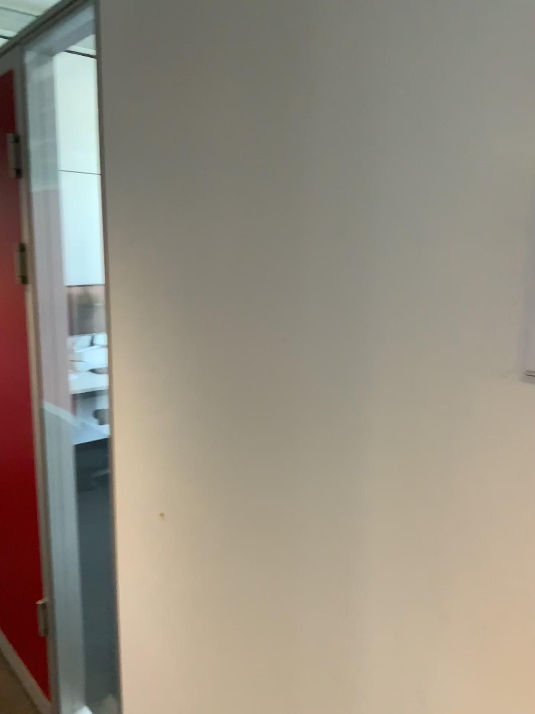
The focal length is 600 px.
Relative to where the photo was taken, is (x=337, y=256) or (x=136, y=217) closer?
(x=337, y=256)

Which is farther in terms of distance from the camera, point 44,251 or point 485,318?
point 44,251

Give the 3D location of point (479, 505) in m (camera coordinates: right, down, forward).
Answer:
(0.25, 0.18, 0.69)

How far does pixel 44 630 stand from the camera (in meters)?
2.03

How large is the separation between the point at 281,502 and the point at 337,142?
1.82 ft

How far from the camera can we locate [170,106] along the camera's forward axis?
1104mm

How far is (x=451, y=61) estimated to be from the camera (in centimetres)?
67

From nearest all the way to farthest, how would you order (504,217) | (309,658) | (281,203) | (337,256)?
(504,217), (337,256), (281,203), (309,658)

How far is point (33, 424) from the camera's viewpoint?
1.92 m

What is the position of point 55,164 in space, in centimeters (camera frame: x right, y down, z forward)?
(-61, -53, 172)

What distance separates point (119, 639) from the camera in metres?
1.53

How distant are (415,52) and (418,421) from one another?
439mm

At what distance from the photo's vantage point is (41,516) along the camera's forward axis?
196 cm

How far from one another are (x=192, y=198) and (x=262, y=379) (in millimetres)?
361

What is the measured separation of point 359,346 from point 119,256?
698 millimetres

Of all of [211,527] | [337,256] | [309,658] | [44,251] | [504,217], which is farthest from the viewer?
[44,251]

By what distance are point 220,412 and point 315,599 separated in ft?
1.15

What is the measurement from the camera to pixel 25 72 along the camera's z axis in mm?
1724

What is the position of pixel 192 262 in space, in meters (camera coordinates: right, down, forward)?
(-0.14, -0.16, 1.09)

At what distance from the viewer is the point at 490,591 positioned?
687 mm

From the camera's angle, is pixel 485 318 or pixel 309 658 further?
pixel 309 658

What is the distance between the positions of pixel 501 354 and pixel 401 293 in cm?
15

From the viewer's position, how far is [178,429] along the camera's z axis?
119 centimetres
